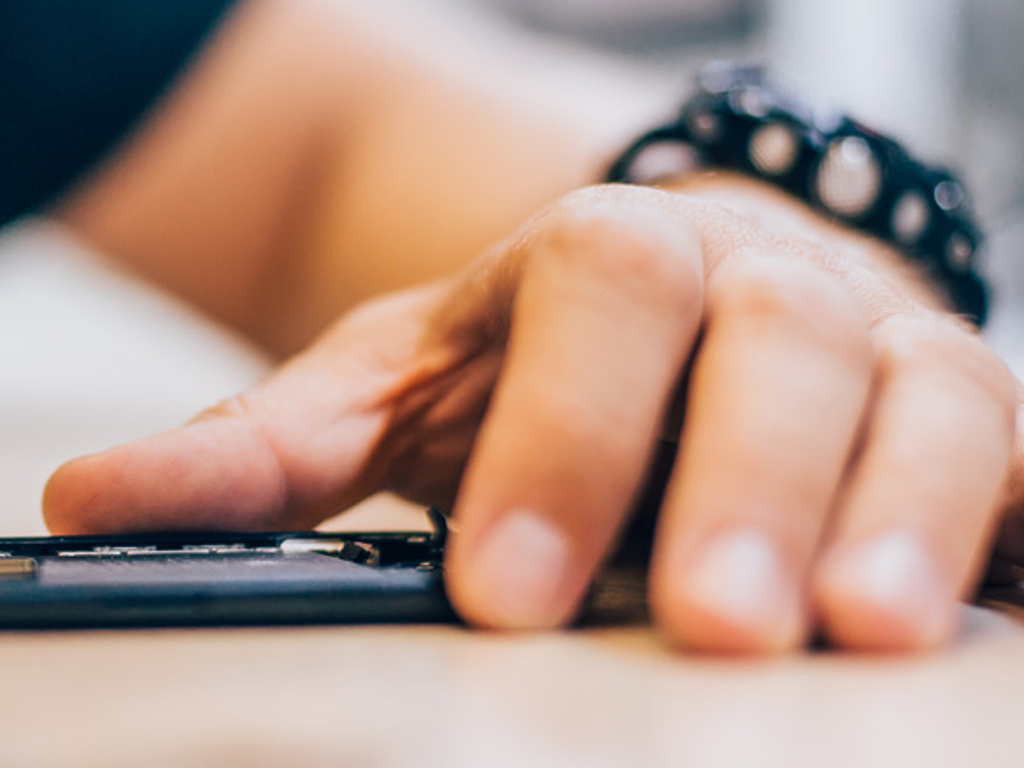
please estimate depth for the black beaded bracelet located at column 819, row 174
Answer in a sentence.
It's roughly 250 millimeters from the lens.
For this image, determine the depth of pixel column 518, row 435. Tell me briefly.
About 135 millimeters.
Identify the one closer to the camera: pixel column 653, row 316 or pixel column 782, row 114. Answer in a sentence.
Pixel column 653, row 316 is closest.
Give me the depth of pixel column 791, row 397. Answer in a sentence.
It's roughly 131 millimeters from the lens.
